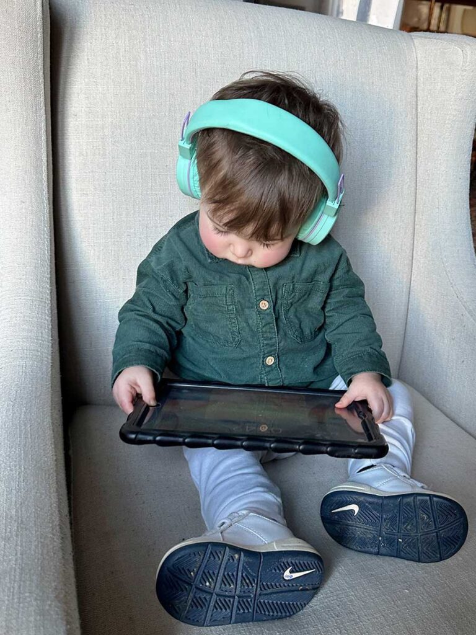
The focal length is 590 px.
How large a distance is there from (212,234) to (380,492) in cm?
35

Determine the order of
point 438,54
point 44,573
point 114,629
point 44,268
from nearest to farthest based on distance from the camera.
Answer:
point 44,573, point 114,629, point 44,268, point 438,54

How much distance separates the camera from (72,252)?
2.81ft

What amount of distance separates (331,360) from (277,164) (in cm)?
35

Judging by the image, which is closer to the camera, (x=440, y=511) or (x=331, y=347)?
(x=440, y=511)

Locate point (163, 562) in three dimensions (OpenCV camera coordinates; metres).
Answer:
(-0.07, 0.22, 0.54)

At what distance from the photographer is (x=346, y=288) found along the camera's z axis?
848mm

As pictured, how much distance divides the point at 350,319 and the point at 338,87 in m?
0.37

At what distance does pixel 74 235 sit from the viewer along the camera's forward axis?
854 mm

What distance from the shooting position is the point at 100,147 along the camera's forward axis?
837mm

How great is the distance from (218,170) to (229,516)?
14.7 inches

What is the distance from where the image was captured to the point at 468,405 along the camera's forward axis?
89cm

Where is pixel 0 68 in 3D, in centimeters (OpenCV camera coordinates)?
(-30, -31, 75)

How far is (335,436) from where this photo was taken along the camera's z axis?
0.62 m

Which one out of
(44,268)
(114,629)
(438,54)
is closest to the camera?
(114,629)

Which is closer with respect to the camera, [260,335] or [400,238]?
[260,335]

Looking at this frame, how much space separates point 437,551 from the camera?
2.02 ft

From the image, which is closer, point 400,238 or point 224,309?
point 224,309

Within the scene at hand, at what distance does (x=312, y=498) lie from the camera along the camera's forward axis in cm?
71

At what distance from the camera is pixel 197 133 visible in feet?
2.28

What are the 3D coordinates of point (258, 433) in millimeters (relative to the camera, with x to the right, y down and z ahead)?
(20, 118, 601)

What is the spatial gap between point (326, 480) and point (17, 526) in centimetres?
42

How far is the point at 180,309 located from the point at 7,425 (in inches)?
13.3
